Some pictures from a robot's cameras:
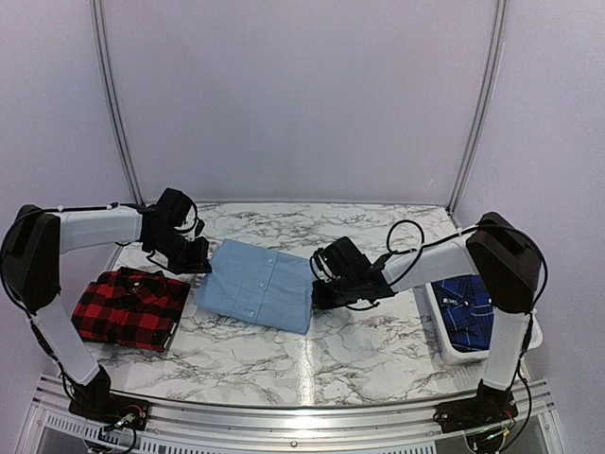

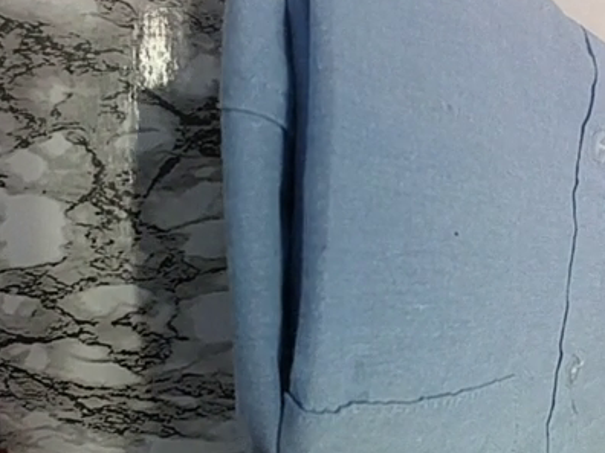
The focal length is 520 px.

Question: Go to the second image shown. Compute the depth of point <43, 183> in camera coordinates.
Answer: 13.2 centimetres

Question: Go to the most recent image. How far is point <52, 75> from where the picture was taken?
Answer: 13.0 centimetres

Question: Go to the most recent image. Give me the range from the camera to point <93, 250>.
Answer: 13.9 centimetres

